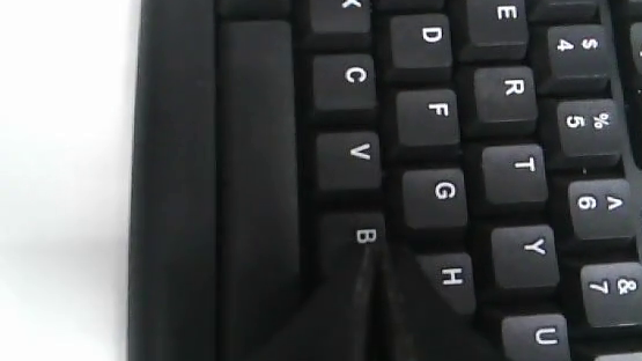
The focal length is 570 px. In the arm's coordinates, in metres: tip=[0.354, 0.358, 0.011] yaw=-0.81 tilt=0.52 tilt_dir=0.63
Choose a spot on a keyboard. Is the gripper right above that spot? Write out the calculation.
Keyboard: at (479, 86)
Where the gripper would land: (375, 314)
Offset right in the image ≈ 0.023 m
Offset up in the image ≈ 0.052 m
Image right, in the arm's axes = (cos(yaw), sin(yaw)) = (cos(-0.81), sin(-0.81)) = (0.689, -0.724)
Image up, in the arm's axes = (-sin(yaw), cos(yaw)) = (0.724, 0.689)
Move = offset right × image right + offset up × image up = 0.023 × (0.689, -0.724) + 0.052 × (0.724, 0.689) = (0.053, 0.019) m
Target = tip + move = (0.354, 0.358) + (0.053, 0.019) = (0.407, 0.377) m
Distance to move = √(0.053² + 0.019²) = 0.056 m
Lined up (within 0.02 m)? 0.056 ≥ 0.02, so no
